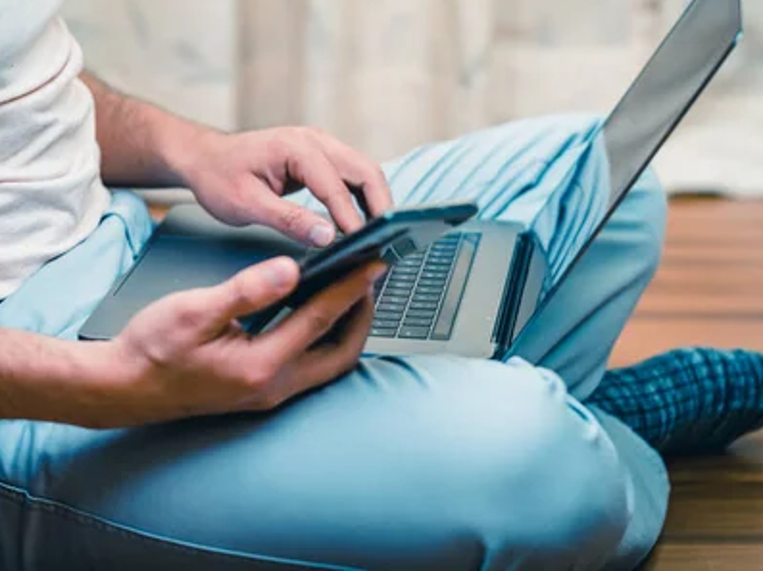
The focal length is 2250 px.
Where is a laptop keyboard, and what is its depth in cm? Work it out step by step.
Pixel: (423, 291)
Opposite edges: (387, 337), (467, 233)
Size in the image = sqrt((467 - 387)^2 + (337 - 233)^2) = 131 px
Actual size ≈ 8.4 cm
Depth = focal length * actual size / size in the image = 2250 * 8.4 / 131 = 144.3 cm
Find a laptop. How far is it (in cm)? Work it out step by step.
Pixel: (473, 252)
Opposite edges: (81, 333), (738, 39)
Size in the image = sqrt((738 - 81)^2 + (333 - 39)^2) = 720 px
Actual size ≈ 46.4 cm
Depth = focal length * actual size / size in the image = 2250 * 46.4 / 720 = 145.0 cm
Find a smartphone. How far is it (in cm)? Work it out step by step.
Pixel: (366, 250)
Opposite edges: (243, 322), (469, 202)
Size in the image = sqrt((469 - 243)^2 + (322 - 202)^2) = 256 px
Actual size ≈ 13.6 cm
Depth = focal length * actual size / size in the image = 2250 * 13.6 / 256 = 119.5 cm
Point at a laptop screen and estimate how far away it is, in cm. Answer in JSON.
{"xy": [654, 104], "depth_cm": 144.4}
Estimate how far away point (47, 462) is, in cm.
129.8
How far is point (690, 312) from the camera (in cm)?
195.2
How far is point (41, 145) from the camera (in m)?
1.39
